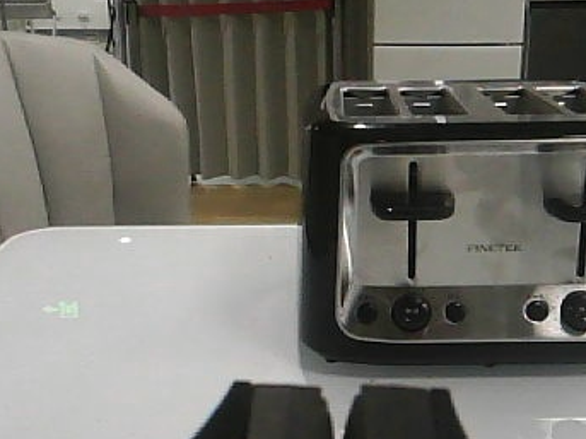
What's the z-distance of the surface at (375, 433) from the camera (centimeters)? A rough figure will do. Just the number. 10
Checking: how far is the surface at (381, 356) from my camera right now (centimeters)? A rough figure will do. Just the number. 57
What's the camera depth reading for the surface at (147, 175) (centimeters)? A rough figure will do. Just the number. 165
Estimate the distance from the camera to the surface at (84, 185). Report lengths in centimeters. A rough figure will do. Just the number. 161
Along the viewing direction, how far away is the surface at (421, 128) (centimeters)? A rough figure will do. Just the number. 54
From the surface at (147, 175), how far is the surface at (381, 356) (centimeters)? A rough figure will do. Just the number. 114
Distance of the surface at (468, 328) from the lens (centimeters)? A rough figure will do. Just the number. 56
